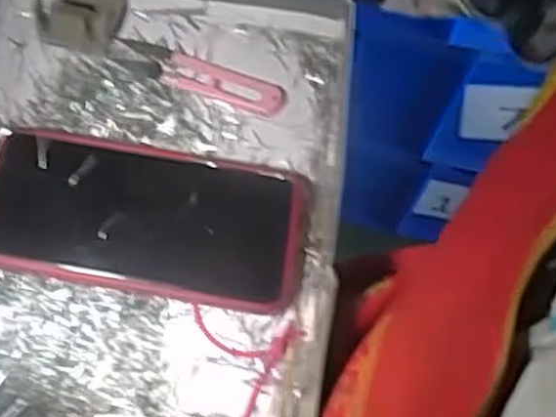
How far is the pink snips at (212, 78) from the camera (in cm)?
44.7
